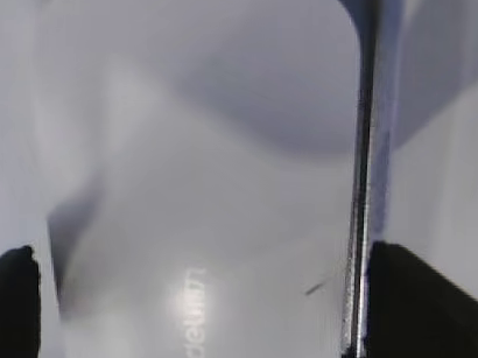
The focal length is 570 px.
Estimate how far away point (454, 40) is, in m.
0.13
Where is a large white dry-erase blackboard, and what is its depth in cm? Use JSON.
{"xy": [367, 135], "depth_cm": 13.1}
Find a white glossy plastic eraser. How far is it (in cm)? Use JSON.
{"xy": [197, 218], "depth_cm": 11.1}
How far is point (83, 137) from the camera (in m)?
0.11
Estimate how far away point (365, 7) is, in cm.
12.6
